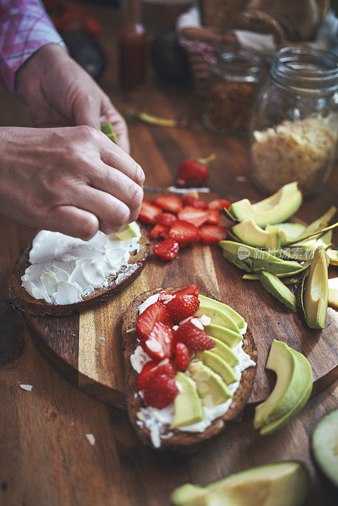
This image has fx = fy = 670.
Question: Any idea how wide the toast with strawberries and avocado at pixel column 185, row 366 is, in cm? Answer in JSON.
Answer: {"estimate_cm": 9.2}

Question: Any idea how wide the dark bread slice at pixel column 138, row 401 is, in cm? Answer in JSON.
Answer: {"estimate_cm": 10.0}

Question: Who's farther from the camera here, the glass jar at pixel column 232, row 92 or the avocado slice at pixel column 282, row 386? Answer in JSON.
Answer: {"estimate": "glass jar"}

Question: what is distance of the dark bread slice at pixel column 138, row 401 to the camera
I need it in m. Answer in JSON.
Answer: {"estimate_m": 0.468}

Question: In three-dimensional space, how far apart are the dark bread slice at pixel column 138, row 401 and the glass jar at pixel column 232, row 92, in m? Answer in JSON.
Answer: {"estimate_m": 0.449}

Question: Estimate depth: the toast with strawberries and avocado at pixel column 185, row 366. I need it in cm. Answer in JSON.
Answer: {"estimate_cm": 47.3}

